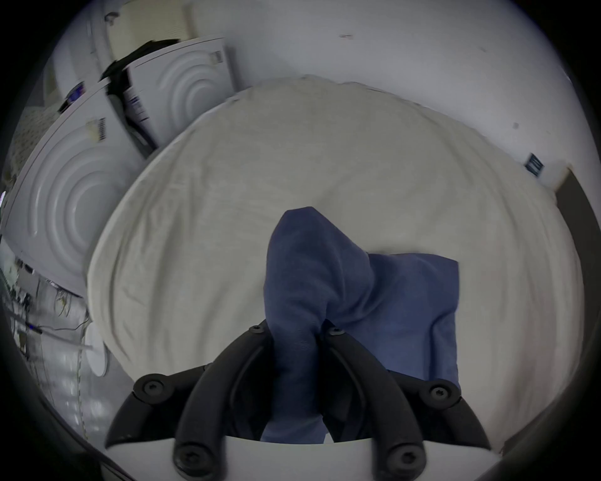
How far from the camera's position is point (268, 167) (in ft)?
0.88

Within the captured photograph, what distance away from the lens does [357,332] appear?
142mm

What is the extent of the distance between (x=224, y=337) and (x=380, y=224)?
0.738 feet

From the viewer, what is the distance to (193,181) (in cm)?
26.8

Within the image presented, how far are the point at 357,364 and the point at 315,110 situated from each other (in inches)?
20.05

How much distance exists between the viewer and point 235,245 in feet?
0.68

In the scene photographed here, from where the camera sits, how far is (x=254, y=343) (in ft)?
0.26

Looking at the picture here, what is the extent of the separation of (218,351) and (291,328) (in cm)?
12.5

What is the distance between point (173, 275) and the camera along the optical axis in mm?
192

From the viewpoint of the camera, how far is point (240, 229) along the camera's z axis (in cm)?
21.7

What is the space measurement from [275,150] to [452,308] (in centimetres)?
35.6

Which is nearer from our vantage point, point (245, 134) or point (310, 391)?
point (310, 391)

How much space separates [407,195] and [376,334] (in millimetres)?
202

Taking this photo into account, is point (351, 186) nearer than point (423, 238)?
No

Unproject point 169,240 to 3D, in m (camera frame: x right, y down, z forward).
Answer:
(-0.191, -0.002, 0.215)

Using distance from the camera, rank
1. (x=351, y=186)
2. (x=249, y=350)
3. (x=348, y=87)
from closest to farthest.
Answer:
(x=249, y=350) < (x=351, y=186) < (x=348, y=87)

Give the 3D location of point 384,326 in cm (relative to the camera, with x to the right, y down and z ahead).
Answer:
(7.9, 8.1, 14.6)

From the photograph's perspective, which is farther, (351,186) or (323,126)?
(323,126)

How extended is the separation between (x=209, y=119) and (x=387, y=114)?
1.702ft

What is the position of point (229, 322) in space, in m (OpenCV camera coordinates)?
(-0.075, 0.085, 0.166)

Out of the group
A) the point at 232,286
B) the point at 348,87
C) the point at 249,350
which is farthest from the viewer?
the point at 348,87

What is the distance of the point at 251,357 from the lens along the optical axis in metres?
0.07

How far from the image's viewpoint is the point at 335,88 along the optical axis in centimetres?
51.1
